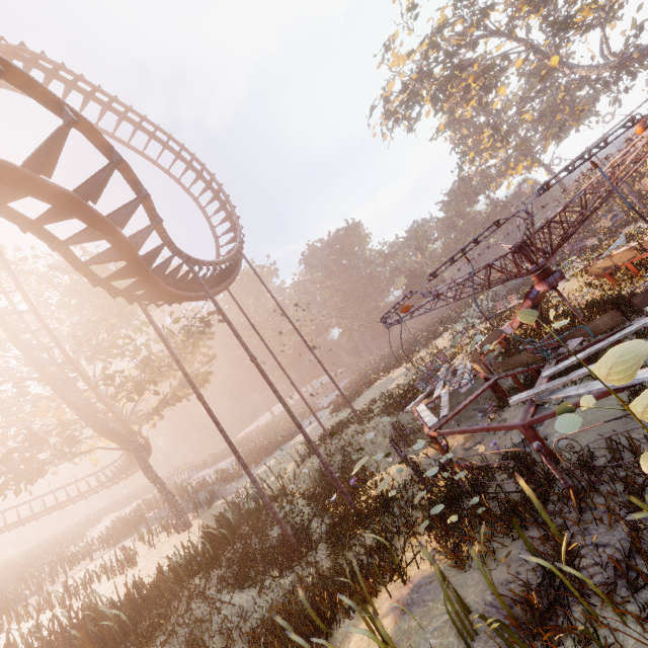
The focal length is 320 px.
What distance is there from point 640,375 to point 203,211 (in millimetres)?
22729

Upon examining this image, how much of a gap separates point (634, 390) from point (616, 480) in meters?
2.81

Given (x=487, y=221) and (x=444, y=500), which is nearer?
(x=444, y=500)

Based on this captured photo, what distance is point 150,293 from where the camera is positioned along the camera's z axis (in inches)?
401

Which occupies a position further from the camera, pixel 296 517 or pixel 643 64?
pixel 643 64

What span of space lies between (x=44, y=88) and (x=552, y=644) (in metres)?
9.54

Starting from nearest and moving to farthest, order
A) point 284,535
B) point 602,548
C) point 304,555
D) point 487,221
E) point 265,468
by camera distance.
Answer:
point 602,548 < point 304,555 < point 284,535 < point 265,468 < point 487,221

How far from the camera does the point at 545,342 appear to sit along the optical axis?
6211mm

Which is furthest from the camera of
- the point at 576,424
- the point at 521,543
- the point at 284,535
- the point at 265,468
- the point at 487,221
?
the point at 487,221

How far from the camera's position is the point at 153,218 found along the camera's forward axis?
8305 millimetres

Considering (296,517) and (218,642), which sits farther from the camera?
(296,517)

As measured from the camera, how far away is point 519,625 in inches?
151

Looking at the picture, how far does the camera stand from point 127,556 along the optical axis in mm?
16891

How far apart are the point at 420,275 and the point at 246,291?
1601 inches

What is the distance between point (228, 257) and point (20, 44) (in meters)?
12.3

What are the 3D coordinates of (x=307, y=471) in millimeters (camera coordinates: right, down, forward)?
(-763, 6724, 14789)

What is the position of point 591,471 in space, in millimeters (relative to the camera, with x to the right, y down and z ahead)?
(4007, 2204, 4848)

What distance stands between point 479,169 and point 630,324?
58334 mm

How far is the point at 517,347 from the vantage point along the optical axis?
11.9 meters

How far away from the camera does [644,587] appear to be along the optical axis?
10.7 feet

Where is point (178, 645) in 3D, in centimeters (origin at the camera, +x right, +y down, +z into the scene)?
(-349, 772, 778)

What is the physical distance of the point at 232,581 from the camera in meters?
9.16

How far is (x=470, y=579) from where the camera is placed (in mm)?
5160
